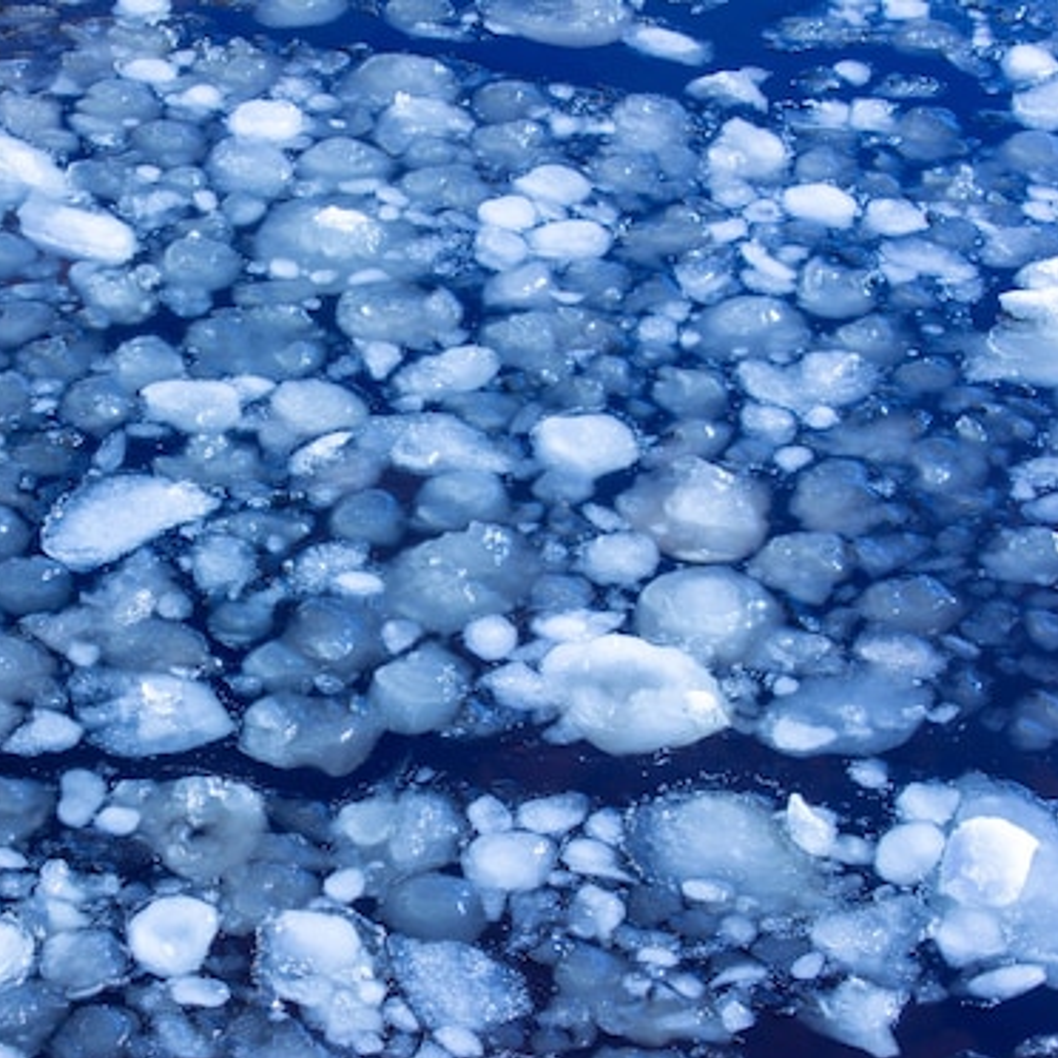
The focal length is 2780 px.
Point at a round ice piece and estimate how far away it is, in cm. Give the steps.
Location: (632, 695)
Edges: (541, 672), (729, 715)
Span in the image = √((729 - 541)² + (715 - 672)²) = 193 px
Actual span ≈ 19.0 cm
Distance = focal length · actual span / span in the image = 2780 · 19.0 / 193 = 273.7 cm
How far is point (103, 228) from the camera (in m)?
3.276
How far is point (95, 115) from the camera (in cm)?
351.4
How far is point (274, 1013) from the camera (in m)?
2.492
